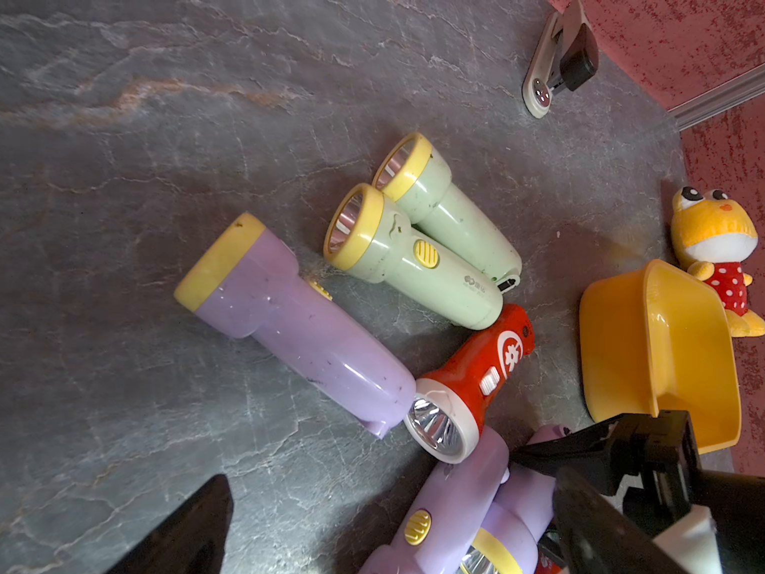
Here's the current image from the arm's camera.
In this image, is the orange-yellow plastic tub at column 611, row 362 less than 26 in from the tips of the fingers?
Yes
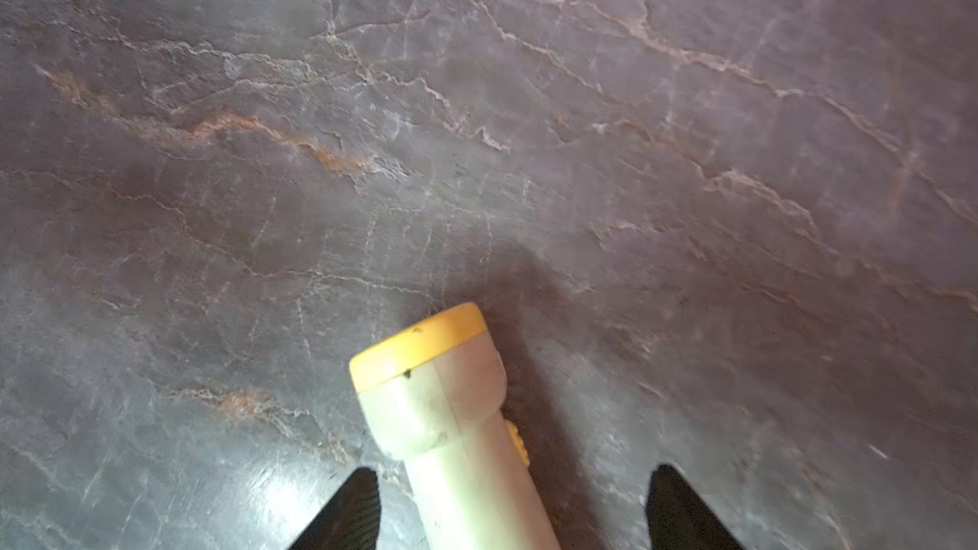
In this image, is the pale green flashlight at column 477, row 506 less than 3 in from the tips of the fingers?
Yes
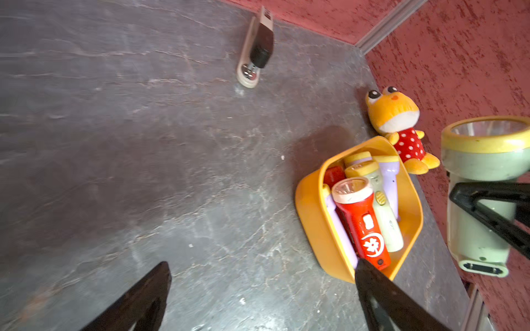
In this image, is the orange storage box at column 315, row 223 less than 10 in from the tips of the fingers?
Yes
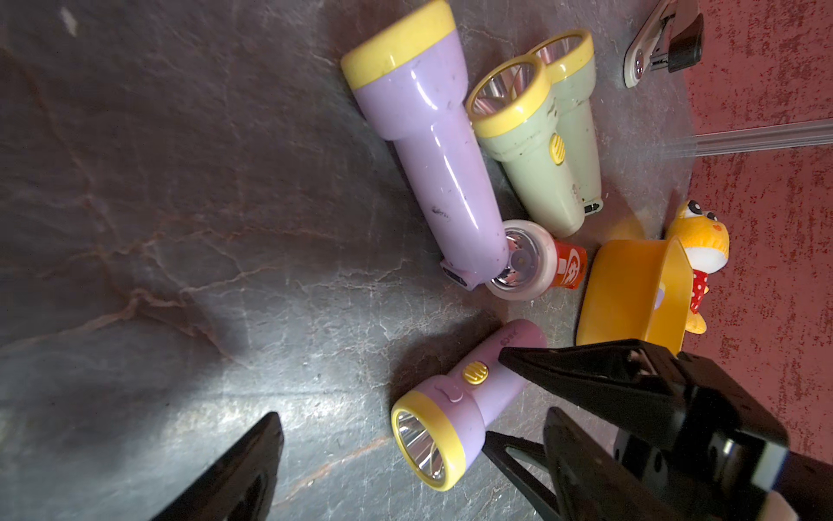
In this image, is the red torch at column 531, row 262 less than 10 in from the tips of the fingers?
Yes
